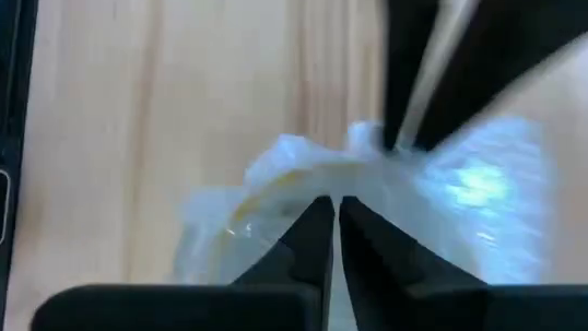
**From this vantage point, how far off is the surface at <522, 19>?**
The surface at <522, 19> sits about 6.1 centimeters away.

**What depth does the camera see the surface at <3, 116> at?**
It's 19.3 centimeters away.

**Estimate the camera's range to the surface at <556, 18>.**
5.9 centimeters, roughly.

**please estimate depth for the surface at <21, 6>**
19.6 centimeters or so.

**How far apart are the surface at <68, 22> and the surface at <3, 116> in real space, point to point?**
The distance is about 6.1 centimeters.

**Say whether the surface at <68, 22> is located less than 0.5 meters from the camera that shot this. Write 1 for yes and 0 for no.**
1

